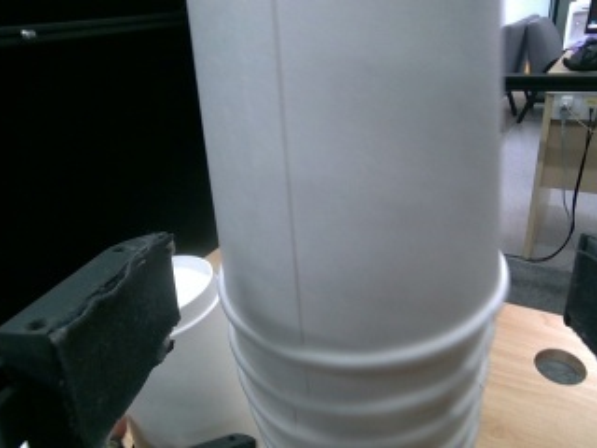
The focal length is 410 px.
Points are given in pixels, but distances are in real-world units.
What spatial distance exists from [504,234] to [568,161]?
538 millimetres

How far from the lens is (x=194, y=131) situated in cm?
142.8

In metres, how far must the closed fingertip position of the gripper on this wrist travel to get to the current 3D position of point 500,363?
0.402

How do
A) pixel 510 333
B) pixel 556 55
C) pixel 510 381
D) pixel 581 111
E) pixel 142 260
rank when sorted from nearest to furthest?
pixel 142 260 < pixel 510 381 < pixel 510 333 < pixel 581 111 < pixel 556 55

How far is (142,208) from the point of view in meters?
1.314

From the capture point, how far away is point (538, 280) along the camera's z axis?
58.97 inches

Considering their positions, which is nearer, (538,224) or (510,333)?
(510,333)

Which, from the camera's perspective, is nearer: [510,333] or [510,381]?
[510,381]

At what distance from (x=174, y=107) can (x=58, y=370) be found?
138.5 cm

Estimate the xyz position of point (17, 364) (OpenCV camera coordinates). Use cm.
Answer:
(-4.2, 2.1, 6.4)

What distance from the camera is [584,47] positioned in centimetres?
126.1

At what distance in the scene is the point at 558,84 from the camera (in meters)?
0.972

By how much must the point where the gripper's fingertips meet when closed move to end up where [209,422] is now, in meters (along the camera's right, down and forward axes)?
(-0.068, 0.104, 0.119)

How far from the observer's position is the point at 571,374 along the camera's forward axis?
1.304 feet

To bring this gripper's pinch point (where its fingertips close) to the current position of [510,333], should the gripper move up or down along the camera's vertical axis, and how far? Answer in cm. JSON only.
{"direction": "down", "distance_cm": 12.4}

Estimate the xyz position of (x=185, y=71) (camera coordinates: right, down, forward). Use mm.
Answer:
(-362, -493, 1349)

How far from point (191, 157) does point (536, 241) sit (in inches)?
57.49

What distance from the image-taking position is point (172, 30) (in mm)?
1278

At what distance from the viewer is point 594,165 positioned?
1311mm

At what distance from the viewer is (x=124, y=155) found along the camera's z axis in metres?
1.235

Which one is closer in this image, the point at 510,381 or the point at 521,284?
the point at 510,381

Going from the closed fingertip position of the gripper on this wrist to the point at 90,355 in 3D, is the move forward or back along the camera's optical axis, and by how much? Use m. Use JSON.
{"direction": "back", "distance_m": 0.042}

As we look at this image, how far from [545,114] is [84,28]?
1433mm

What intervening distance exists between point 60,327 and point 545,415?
17.20 inches

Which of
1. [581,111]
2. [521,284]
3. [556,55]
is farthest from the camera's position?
[556,55]

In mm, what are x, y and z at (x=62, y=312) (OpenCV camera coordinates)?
(-37, 14, 67)

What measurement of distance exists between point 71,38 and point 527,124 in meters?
3.204
